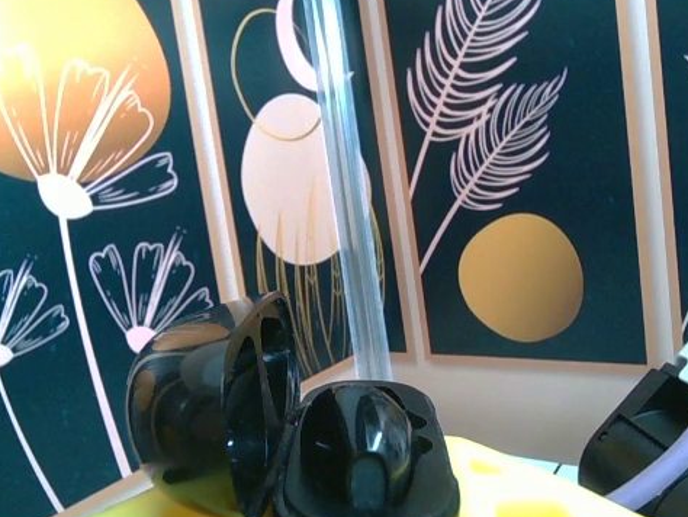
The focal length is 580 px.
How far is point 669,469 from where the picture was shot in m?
0.18

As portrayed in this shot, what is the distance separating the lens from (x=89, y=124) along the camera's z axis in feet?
1.94

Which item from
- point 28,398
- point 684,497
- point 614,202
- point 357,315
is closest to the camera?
point 684,497

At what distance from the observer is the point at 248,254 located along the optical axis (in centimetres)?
75.9

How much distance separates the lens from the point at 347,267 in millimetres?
921

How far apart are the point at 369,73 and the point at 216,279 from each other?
393mm

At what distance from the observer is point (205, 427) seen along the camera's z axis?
0.07 m

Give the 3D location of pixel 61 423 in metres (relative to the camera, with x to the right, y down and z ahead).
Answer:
(-0.272, 0.159, 0.555)

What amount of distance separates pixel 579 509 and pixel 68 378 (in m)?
0.58

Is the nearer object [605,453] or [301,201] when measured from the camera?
[605,453]

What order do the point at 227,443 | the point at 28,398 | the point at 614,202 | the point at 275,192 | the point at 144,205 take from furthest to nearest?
the point at 275,192, the point at 614,202, the point at 144,205, the point at 28,398, the point at 227,443

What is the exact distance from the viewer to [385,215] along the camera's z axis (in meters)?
0.90

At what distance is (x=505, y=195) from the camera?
0.78 meters

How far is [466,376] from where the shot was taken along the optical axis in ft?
2.82

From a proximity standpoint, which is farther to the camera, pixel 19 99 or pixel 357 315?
pixel 357 315

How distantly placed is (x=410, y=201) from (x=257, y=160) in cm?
23.8

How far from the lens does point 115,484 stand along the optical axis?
595 millimetres

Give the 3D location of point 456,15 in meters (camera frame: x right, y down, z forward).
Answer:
(0.152, -0.329, 0.771)

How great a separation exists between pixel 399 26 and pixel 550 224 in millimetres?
354

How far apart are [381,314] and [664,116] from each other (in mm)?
489

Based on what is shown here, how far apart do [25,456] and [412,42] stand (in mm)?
689

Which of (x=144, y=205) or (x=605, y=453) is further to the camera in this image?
(x=144, y=205)

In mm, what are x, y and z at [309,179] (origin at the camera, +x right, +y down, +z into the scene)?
(-51, -119, 867)
